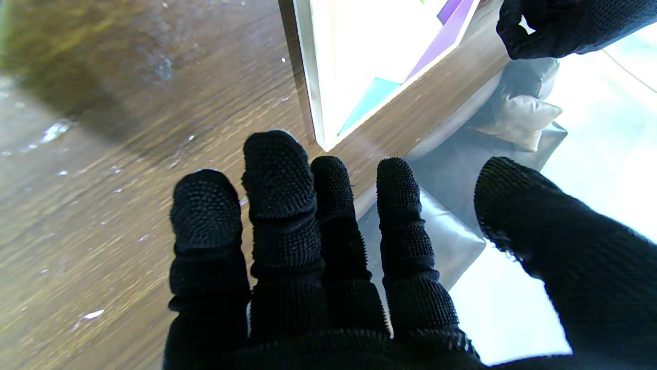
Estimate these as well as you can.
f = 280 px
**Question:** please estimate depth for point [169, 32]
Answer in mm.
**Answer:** The camera is separated from point [169, 32] by 83 mm.

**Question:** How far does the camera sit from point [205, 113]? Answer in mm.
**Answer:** The camera is separated from point [205, 113] by 115 mm.

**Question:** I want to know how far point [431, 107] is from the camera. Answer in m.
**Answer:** In camera coordinates, point [431, 107] has a depth of 0.398 m.

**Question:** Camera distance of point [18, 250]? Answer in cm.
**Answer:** The camera sees point [18, 250] at a depth of 9.6 cm.

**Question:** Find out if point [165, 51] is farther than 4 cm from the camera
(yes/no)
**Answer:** yes

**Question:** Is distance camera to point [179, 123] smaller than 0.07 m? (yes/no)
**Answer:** no

